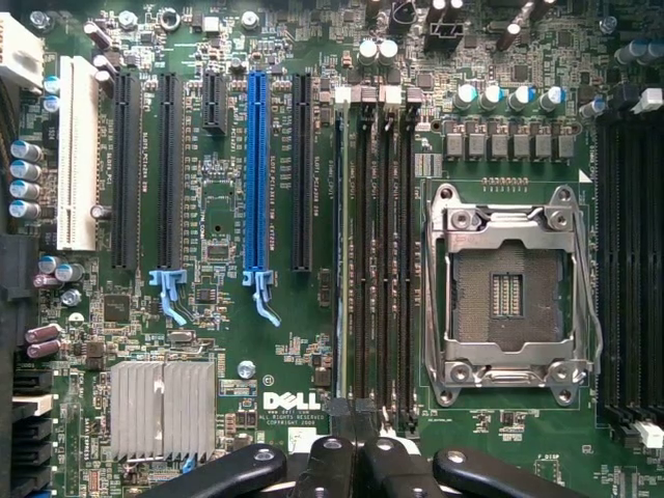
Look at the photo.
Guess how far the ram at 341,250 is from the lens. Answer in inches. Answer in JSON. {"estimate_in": 7.4}
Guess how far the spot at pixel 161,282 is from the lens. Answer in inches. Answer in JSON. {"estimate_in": 7.1}
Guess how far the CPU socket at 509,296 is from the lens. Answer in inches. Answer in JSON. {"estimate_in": 7.5}
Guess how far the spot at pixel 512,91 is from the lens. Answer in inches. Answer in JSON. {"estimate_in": 7.7}
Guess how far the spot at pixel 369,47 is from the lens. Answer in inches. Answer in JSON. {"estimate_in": 7.3}
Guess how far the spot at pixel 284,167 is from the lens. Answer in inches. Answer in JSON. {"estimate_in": 7.6}
